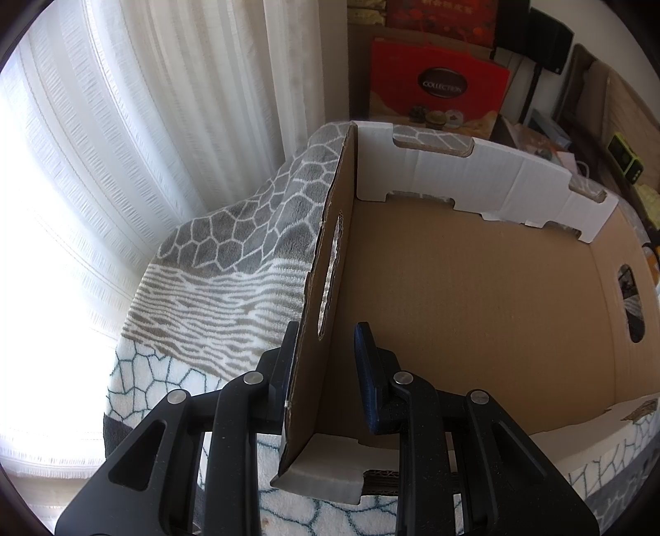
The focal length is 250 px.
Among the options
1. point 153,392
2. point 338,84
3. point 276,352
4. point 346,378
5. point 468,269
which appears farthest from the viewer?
point 338,84

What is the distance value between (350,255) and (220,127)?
0.701 ft

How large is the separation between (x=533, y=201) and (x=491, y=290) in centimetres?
8.5

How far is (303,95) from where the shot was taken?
22.8 cm

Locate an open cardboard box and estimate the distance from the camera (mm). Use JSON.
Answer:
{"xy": [474, 288], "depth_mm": 143}

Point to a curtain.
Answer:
[123,144]

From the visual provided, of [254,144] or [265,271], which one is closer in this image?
[265,271]

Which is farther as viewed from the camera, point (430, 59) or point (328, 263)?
point (430, 59)

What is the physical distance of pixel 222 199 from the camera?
33.2 cm

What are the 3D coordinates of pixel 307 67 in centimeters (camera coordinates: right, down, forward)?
(-2.1, -20.2, 20.1)

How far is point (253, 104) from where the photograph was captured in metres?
0.237

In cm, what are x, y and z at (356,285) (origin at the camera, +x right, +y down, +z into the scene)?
(1.7, 1.2, 15.0)

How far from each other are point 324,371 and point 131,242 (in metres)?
0.281

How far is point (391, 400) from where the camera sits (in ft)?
0.235

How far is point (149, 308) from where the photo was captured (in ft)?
0.700

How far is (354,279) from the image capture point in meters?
0.152

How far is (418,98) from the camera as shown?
0.459 meters

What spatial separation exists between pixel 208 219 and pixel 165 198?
0.061 metres

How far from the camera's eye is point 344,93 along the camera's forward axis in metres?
0.381
